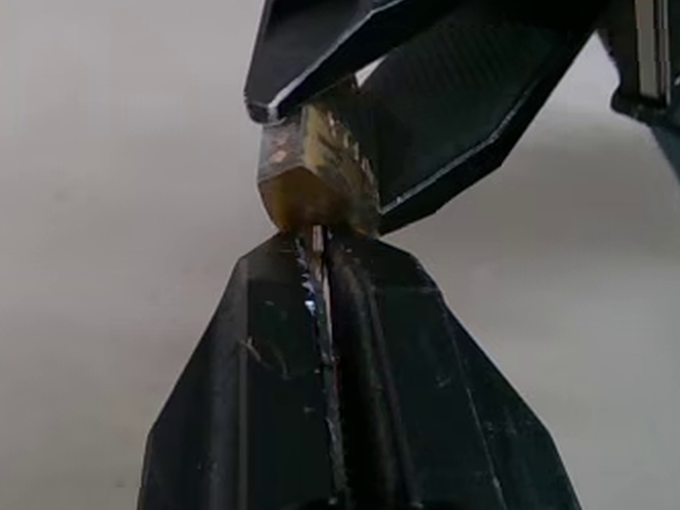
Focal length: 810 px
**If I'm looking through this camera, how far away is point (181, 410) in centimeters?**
6.8

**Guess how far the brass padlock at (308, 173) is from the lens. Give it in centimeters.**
9.2

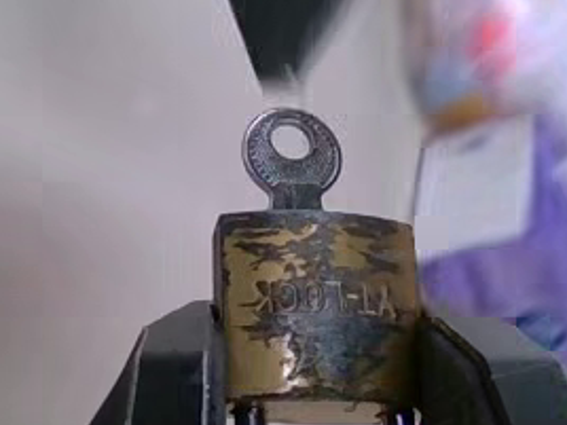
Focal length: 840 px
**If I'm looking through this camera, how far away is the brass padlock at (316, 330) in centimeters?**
9.2

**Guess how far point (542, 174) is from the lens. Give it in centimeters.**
36.3

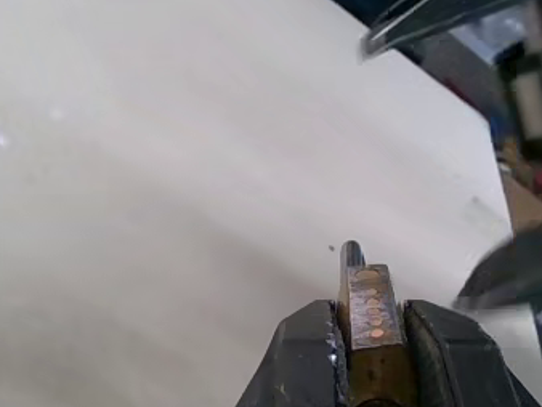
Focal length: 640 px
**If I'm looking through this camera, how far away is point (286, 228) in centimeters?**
29.5

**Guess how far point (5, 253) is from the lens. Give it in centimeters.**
19.4

